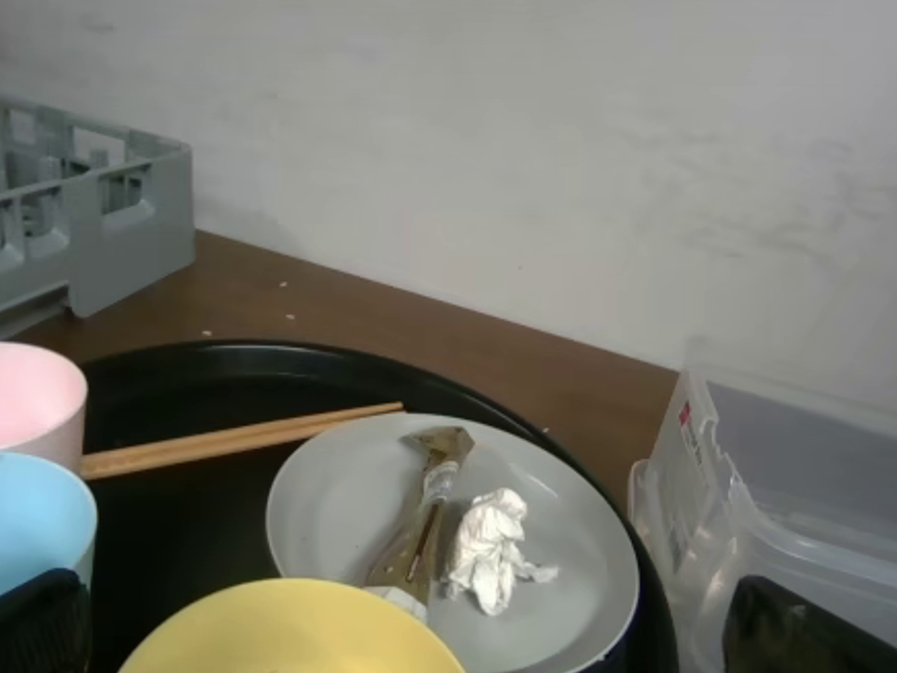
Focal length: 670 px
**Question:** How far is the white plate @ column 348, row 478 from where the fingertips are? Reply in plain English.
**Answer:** The white plate @ column 348, row 478 is located 11.1 in from the end effector's fingertips.

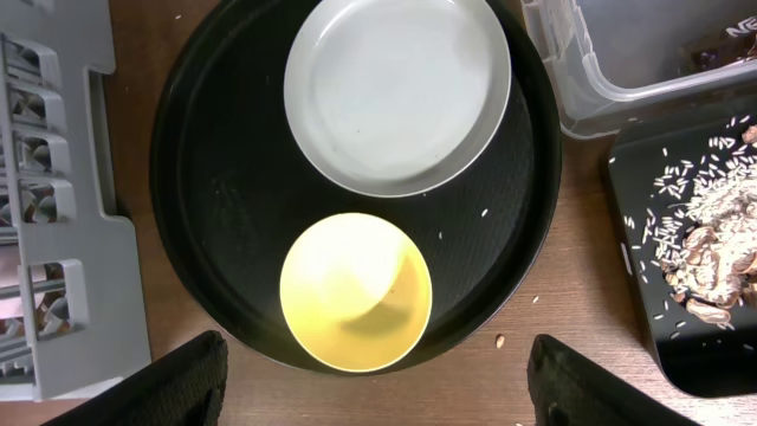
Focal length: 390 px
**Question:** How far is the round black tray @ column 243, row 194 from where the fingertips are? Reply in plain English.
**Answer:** The round black tray @ column 243, row 194 is located 11.8 in from the end effector's fingertips.

